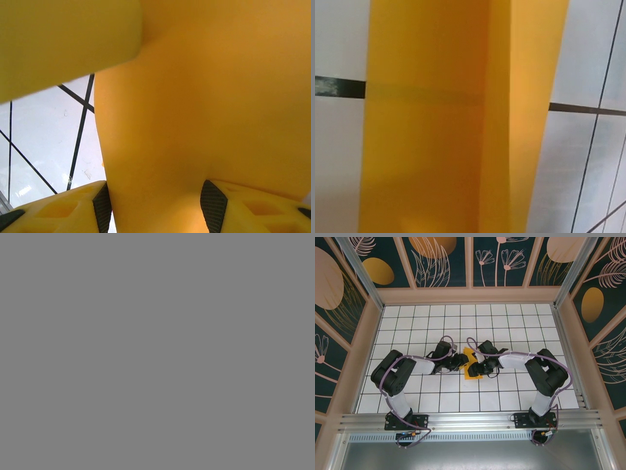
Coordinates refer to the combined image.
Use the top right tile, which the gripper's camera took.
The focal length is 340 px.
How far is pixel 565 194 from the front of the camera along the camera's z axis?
205 millimetres

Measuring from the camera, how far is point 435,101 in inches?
3.89

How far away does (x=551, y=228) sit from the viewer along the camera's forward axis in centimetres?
19.8

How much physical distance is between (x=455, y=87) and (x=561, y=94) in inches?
3.24

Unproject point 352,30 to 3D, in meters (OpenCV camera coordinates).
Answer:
(-0.025, -0.018, 0.074)

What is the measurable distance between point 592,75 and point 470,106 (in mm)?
115

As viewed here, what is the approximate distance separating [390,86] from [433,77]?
0.60 inches

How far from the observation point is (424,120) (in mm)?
97

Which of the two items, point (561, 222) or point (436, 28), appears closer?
point (436, 28)

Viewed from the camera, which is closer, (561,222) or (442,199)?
(442,199)

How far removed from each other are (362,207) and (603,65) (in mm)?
177

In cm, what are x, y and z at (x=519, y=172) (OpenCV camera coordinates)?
(2.2, 2.5, 14.9)

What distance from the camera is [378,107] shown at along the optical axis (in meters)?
0.083

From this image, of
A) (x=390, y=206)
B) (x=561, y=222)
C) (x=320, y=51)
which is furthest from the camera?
(x=561, y=222)

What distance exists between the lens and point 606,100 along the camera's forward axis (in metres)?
0.232

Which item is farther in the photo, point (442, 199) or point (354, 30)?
point (442, 199)

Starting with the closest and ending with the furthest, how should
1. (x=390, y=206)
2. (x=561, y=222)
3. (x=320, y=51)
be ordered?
(x=320, y=51) < (x=390, y=206) < (x=561, y=222)

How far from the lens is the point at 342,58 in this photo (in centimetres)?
7.4

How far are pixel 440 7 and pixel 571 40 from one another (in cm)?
9.2

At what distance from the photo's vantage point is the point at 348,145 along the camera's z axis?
0.257 ft

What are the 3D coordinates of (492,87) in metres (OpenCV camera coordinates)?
(0.008, -0.009, 0.116)

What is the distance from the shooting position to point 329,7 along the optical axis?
0.070 meters
